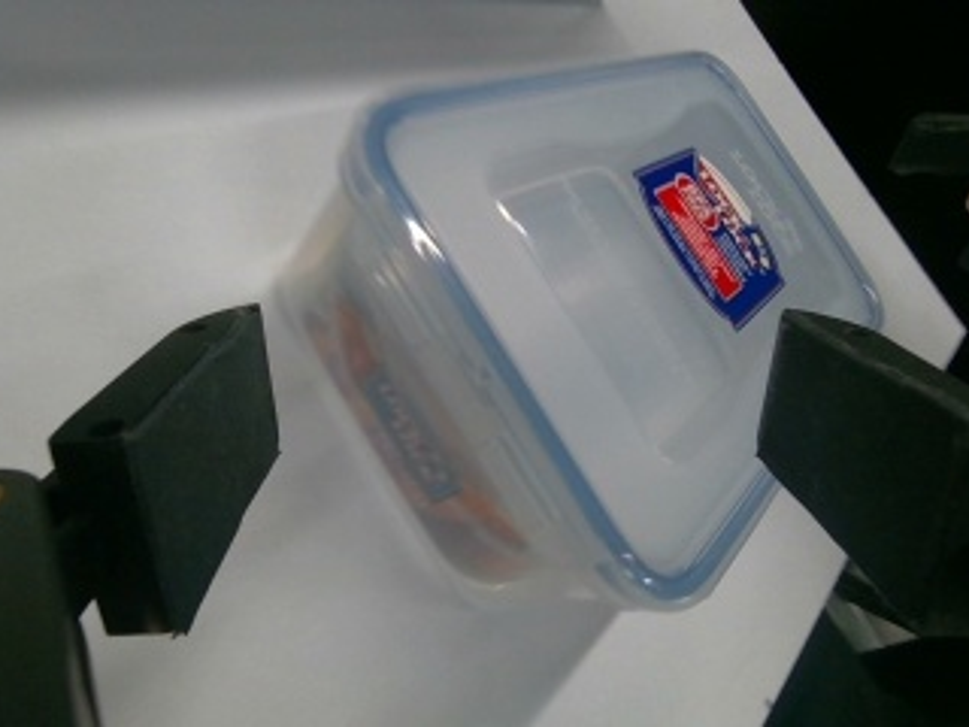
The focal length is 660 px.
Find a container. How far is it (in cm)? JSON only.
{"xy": [576, 234], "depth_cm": 15.1}
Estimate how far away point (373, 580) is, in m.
0.17
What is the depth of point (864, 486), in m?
0.09
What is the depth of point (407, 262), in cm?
12.8
